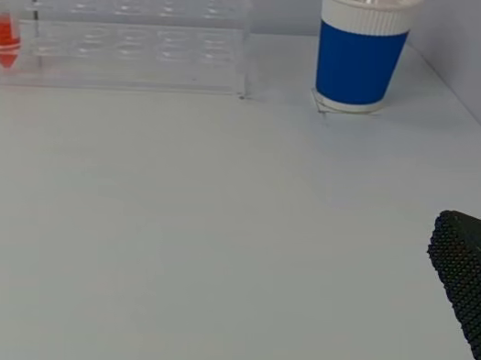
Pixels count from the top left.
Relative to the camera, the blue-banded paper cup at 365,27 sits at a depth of 45.2cm.
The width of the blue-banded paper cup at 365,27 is 6.5cm.
